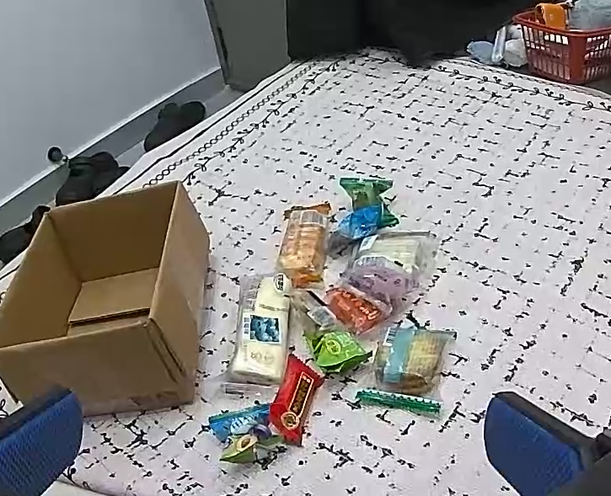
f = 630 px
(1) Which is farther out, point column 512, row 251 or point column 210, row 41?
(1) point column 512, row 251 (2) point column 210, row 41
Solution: (2)
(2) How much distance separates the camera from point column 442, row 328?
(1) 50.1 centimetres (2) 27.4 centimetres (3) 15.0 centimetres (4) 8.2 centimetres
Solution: (1)
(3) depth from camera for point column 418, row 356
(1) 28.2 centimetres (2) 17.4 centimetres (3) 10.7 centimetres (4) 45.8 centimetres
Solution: (4)
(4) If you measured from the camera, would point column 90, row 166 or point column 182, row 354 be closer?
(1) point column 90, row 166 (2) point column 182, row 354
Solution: (2)
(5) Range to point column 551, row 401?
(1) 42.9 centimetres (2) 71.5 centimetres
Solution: (1)
